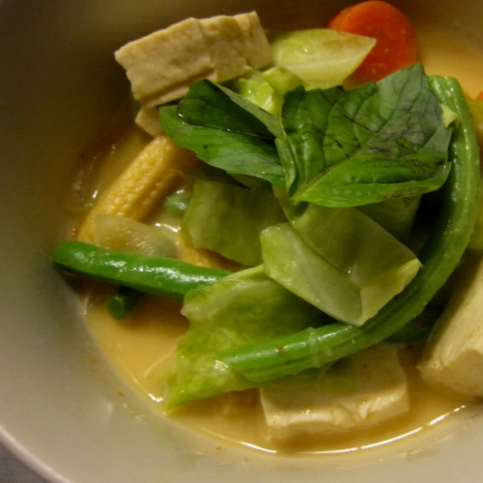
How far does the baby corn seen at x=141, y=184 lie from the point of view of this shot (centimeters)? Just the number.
17.2
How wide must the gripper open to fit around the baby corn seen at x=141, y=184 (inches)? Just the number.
0.4
